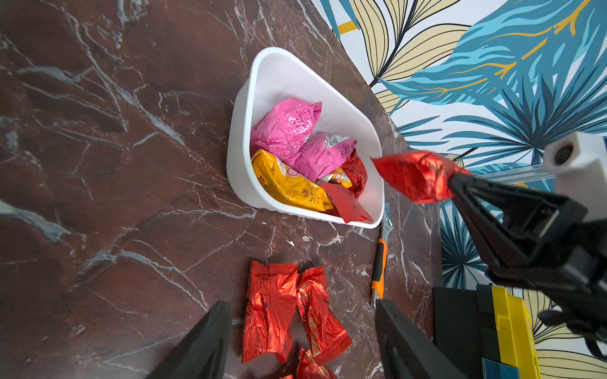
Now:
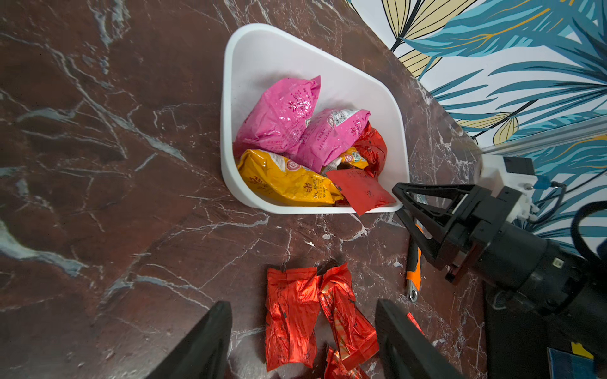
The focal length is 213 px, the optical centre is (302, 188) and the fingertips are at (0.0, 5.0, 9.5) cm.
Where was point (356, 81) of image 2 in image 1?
[347, 112]
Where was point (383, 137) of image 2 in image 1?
[364, 165]
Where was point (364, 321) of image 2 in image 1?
[336, 322]
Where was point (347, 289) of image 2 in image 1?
[322, 289]
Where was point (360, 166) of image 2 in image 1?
[346, 185]
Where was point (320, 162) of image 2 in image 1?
[315, 175]
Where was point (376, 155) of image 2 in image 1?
[359, 178]
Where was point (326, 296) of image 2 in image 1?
[302, 294]
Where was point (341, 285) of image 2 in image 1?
[317, 285]
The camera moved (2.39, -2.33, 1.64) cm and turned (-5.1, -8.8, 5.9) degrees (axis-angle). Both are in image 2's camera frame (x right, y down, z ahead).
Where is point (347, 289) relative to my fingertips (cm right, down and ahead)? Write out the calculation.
Match in image 1: (322, 289)
Lens distortion: small
Corrected for the turn = (322, 289) rotated by (5.1, 8.8, -5.9) degrees = (364, 265)
Shift in y = 265 - 289 = -24 px
Pixels from centre = 265 - 188 = 77 px
Depth = (focal length * move down - pixels from centre * move ahead) / shift = (213 * (-2.33) - 77 * 1.64) / (-24) = (-496.29 - 126.28) / (-24) = -622.57 / (-24) = 25.9 cm
Right of the camera ~ 5.4 cm
Down from the camera ~ 11.5 cm
From the fingertips = (right, down, depth) - fingertips = (5.4, 11.5, 25.9) - (0.0, 5.0, 9.5) = (5.4, 6.5, 16.4) cm
Would closing now pinch that exact spot? no
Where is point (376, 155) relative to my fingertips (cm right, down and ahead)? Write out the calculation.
Match in image 1: (359, 178)
Lens distortion: small, but non-square pixels can throw off triangulation
Depth ~ 28.7 cm
Right of the camera ~ 9.9 cm
Down from the camera ~ -4.2 cm
From the fingertips = (right, down, depth) - fingertips = (9.9, -4.2, 28.7) - (0.0, 5.0, 9.5) = (9.9, -9.2, 19.2) cm
Would closing now pinch that exact spot? no
